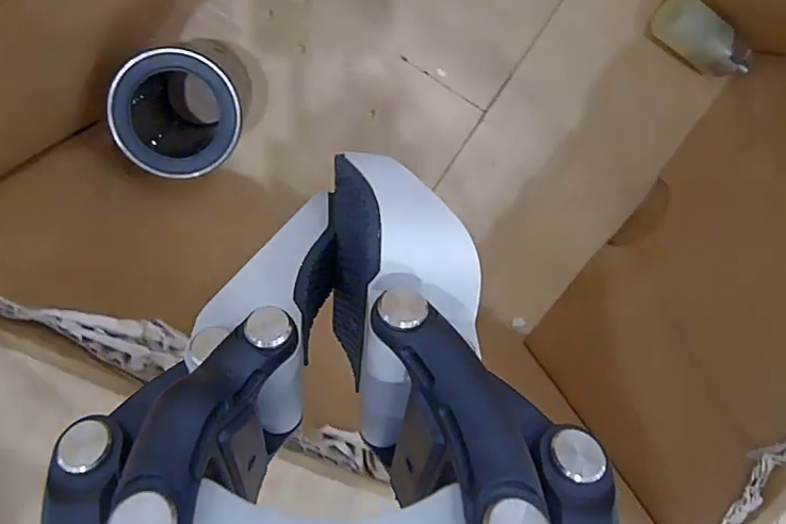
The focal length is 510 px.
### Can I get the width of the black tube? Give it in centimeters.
5.2 cm

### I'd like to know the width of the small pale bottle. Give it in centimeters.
2.8 cm

